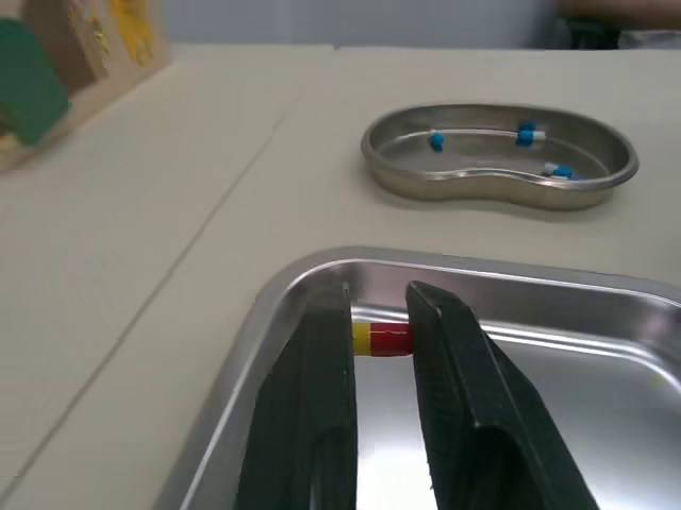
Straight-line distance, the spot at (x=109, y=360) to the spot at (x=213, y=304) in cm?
A string stretched from the spot at (x=109, y=360) to the spot at (x=213, y=304) would measure 5.5 centimeters.
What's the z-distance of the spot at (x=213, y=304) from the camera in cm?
In this image, the depth of the spot at (x=213, y=304) is roughly 22.2 centimeters.
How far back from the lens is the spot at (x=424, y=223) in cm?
The estimated depth of the spot at (x=424, y=223) from the camera is 26.1 centimeters.
